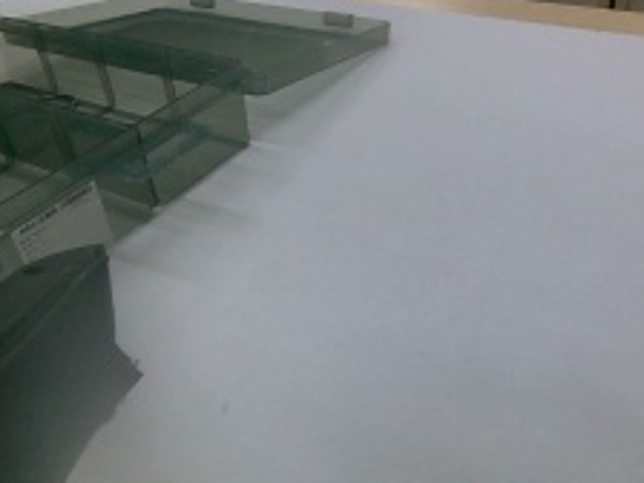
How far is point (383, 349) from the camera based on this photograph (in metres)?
0.193

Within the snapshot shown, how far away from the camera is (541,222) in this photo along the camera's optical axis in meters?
0.232

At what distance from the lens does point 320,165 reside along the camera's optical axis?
28.0 cm

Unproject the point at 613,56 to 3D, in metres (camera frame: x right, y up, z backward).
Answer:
(0.163, 0.104, -0.340)

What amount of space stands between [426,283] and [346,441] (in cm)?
6.7

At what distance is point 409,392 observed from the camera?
179 millimetres

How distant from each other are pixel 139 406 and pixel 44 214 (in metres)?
0.072

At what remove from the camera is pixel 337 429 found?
17.2 cm

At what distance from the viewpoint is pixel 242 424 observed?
176mm

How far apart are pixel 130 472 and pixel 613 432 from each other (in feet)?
0.419

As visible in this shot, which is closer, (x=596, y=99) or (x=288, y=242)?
(x=288, y=242)

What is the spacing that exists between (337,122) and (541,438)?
19.0 centimetres

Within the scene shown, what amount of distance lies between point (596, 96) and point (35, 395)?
302mm

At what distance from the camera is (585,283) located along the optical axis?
206 mm

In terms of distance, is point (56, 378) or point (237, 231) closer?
point (56, 378)

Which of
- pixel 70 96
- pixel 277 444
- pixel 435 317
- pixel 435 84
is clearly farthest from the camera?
pixel 70 96

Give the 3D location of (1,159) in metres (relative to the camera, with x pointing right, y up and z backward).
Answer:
(-0.154, 0.040, -0.304)

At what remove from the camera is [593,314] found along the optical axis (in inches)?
7.66

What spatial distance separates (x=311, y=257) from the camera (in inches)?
9.08

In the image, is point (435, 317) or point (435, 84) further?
point (435, 84)

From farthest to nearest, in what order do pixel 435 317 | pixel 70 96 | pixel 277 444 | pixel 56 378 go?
pixel 70 96, pixel 435 317, pixel 277 444, pixel 56 378

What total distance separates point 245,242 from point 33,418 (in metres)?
0.171

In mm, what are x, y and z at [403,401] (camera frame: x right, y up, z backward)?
(23, -45, -177)
